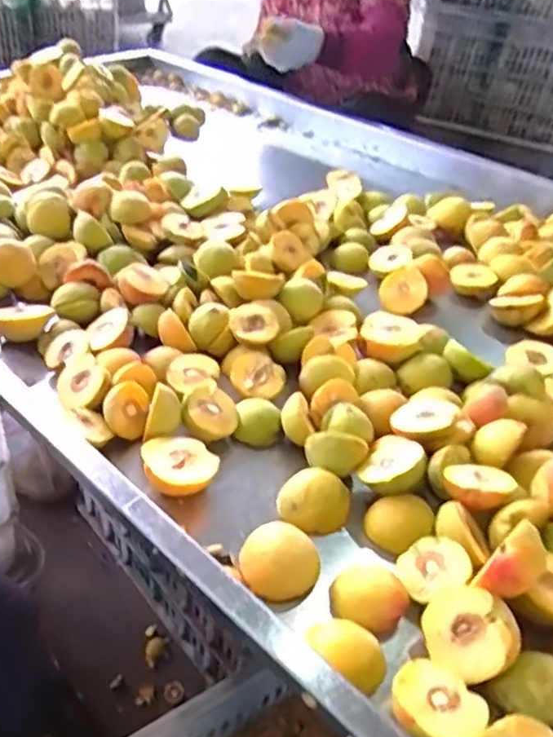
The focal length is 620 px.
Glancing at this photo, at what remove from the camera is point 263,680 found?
1.916 feet

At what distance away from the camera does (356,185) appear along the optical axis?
123.5 centimetres

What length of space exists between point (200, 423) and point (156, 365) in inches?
4.45

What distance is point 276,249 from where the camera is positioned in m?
0.884

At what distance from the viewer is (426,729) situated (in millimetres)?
407

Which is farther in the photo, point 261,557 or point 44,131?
point 44,131

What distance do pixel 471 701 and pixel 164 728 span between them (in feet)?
0.877

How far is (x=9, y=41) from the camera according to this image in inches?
75.51

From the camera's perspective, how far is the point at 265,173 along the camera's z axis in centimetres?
149.2

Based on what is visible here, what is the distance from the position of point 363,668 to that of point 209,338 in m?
0.437

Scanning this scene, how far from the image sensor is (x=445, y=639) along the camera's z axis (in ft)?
1.558

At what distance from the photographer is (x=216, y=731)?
1.898ft

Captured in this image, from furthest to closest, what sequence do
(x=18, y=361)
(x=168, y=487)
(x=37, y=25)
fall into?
(x=37, y=25)
(x=18, y=361)
(x=168, y=487)

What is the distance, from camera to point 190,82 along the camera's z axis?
5.684 ft

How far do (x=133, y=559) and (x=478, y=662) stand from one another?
594mm

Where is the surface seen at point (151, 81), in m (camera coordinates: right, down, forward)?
(-0.342, -0.727, 1.720)

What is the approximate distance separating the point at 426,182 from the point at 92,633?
109.4 centimetres

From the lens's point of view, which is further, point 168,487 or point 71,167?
point 71,167

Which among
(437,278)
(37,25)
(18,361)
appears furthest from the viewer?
(37,25)

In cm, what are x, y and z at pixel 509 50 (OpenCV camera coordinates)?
(59.2, -81.8, 194.1)

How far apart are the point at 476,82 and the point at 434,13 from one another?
8.59 inches

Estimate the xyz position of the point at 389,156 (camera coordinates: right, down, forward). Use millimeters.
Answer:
(218, -424, 1442)

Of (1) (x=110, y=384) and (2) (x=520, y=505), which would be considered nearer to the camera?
(2) (x=520, y=505)
